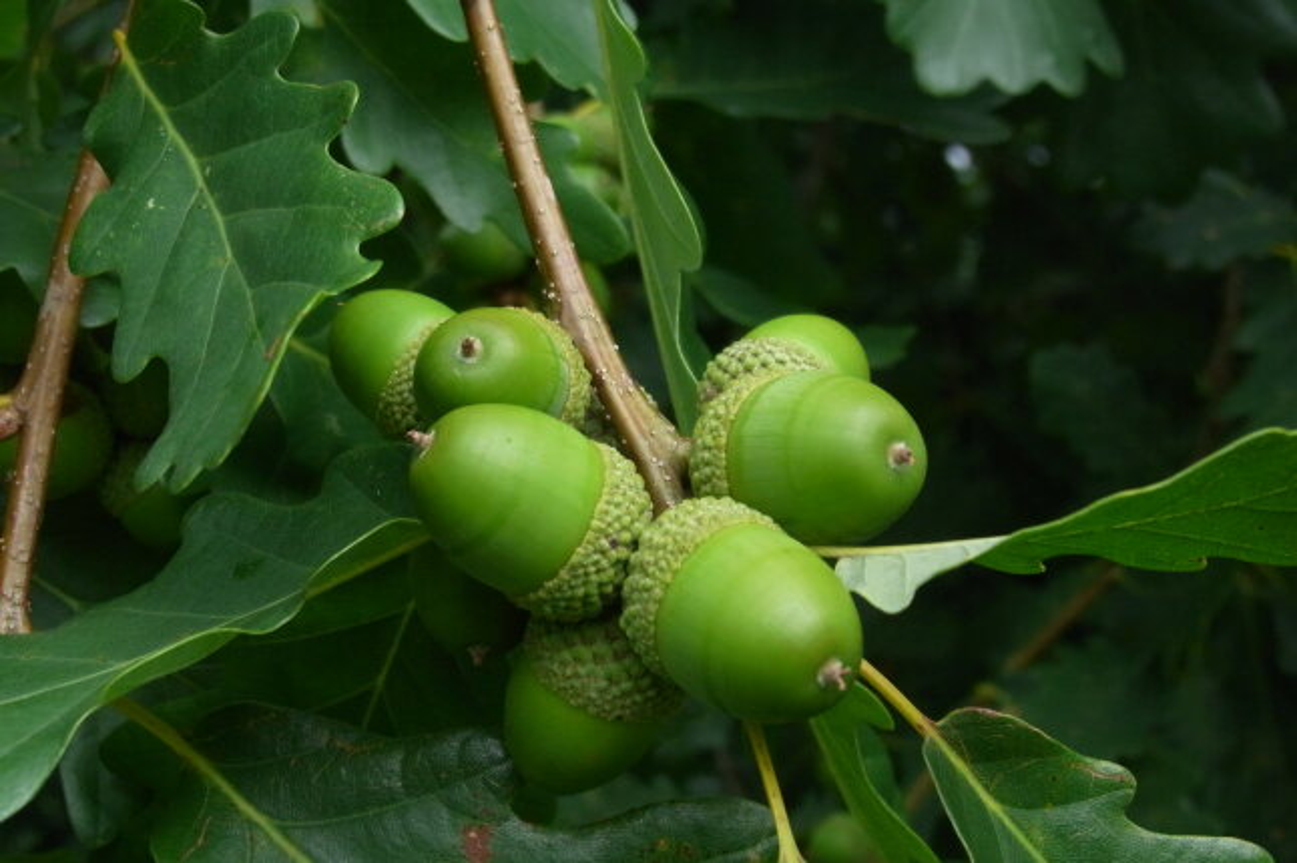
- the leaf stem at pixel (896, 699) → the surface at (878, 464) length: 27 millimeters
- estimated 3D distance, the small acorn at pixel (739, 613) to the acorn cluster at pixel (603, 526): 20 millimeters
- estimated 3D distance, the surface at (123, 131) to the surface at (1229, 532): 135 millimeters
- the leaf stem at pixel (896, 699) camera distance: 256 millimeters
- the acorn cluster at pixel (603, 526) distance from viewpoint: 245 millimeters
